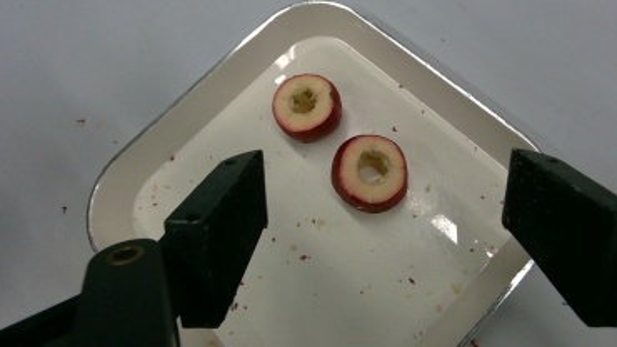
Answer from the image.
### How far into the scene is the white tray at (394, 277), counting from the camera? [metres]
The white tray at (394, 277) sits about 0.141 m away.

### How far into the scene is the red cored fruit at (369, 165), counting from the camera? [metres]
The red cored fruit at (369, 165) sits about 0.142 m away.

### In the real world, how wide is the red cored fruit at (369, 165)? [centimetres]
Probably around 2.7 cm.

